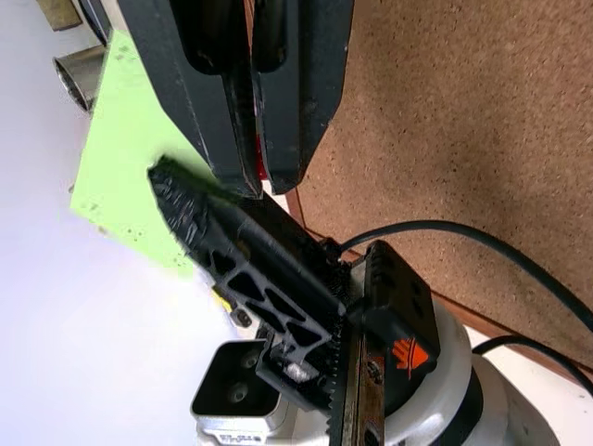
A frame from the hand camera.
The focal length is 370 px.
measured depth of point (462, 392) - 11.5 cm.
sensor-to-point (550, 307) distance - 20.3 cm.
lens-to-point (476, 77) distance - 16.0 cm.
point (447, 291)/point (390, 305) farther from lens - Point (447, 291).
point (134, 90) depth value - 10.9 cm.
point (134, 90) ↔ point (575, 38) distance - 15.2 cm.
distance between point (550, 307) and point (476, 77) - 13.5 cm.
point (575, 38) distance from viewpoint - 12.9 cm.
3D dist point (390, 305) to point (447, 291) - 17.2 cm.
